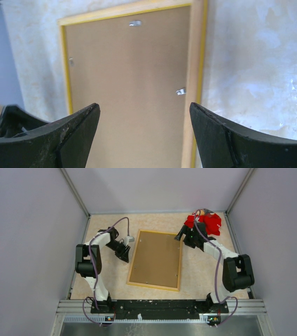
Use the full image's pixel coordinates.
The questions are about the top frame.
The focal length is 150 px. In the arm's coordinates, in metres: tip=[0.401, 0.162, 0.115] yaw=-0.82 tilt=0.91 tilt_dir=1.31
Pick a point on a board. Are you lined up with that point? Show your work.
Board: pixel (129, 76)
Spot straight below the gripper: (182, 91)
Offset right in the picture ≈ -0.103 m
Offset up in the picture ≈ 0.017 m
Picture right, in the arm's axes = (cos(yaw), sin(yaw)) = (cos(-0.82), sin(-0.82)) = (0.682, -0.731)
Picture up, in the arm's axes = (-sin(yaw), cos(yaw)) = (0.731, 0.682)
Move = offset right × picture right + offset up × picture up = -0.103 × (0.682, -0.731) + 0.017 × (0.731, 0.682) = (-0.058, 0.087) m
Target = tip + move = (0.401, 0.162) + (-0.058, 0.087) = (0.343, 0.249) m
Length of the move = √((-0.058)² + 0.087²) = 0.105 m
Lined up (within 0.02 m)? 0.105 ≥ 0.02, so no
